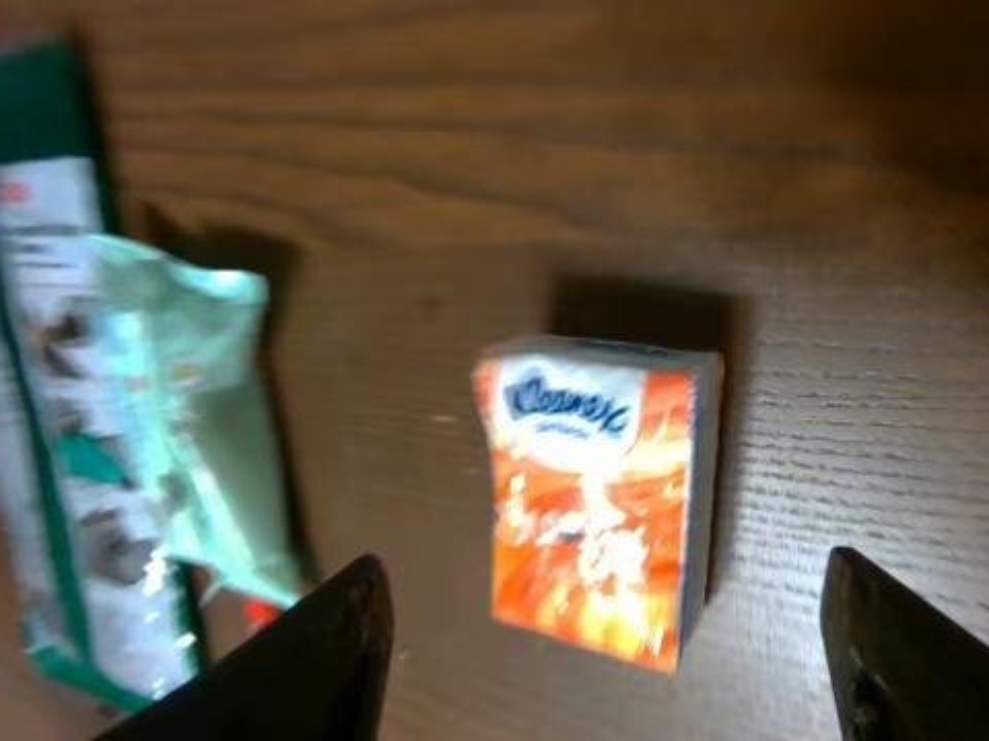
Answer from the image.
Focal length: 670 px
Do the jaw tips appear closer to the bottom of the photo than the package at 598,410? yes
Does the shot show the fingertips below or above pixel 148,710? above
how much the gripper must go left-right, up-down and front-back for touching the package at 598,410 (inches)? 0.0 inches right; 0.2 inches up; 2.1 inches forward
